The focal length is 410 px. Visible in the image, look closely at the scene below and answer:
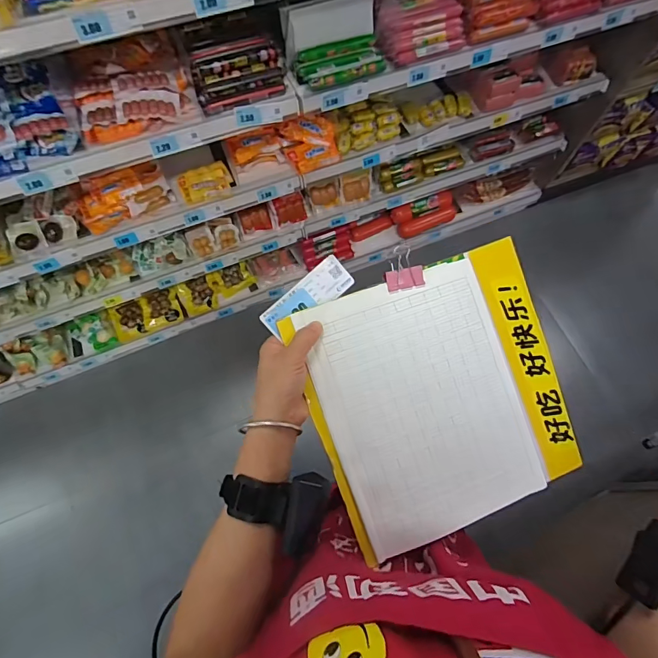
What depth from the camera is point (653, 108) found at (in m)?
1.585

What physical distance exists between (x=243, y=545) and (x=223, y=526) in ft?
0.080

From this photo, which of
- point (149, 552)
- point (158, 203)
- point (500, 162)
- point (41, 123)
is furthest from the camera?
point (500, 162)

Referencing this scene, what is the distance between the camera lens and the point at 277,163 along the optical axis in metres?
1.073

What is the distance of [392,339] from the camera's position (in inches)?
16.54

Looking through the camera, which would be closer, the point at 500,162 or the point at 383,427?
the point at 383,427

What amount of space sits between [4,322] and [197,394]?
0.582 meters

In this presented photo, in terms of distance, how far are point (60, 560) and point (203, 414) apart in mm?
594

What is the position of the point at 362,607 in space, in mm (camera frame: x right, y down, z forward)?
(21, 176, 259)

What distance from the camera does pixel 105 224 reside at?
0.981 m

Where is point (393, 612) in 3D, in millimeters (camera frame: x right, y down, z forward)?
(40, 177, 256)

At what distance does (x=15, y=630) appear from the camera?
1191 millimetres

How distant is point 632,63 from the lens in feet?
4.185

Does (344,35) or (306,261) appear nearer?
(344,35)

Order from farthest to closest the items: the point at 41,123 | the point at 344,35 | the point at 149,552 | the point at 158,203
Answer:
1. the point at 149,552
2. the point at 158,203
3. the point at 344,35
4. the point at 41,123

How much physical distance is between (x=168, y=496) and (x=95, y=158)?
1033mm

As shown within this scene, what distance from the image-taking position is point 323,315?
417mm

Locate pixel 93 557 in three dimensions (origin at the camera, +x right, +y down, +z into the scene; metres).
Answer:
(-0.731, 0.711, 1.276)

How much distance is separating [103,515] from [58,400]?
39.9 cm

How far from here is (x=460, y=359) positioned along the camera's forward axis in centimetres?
43.1

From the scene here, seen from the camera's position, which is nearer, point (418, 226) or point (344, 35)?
point (344, 35)

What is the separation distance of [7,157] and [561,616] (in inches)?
40.22

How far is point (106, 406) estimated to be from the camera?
136.6 cm
